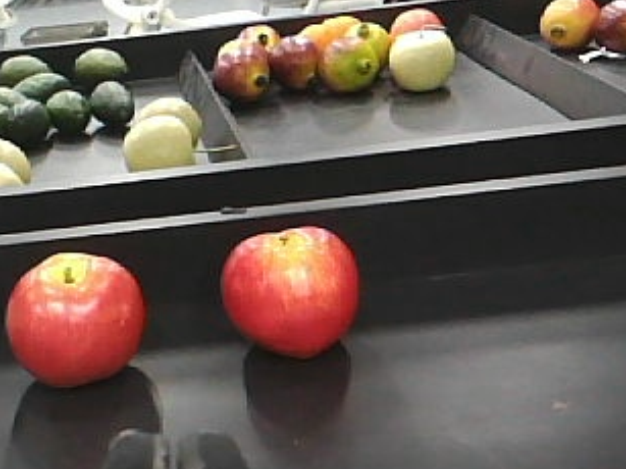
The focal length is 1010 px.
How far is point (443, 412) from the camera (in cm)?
63.7
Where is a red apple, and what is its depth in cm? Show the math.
Location: (78, 313)
Edges: (7, 320), (145, 320)
Apparent size = 145 - 7 = 138 px
Actual size ~ 9.7 cm
Distance from the camera = focal length * actual size / apparent size = 1010 * 9.7 / 138 = 71.0 cm
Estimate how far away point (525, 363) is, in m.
0.683
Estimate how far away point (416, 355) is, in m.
0.710
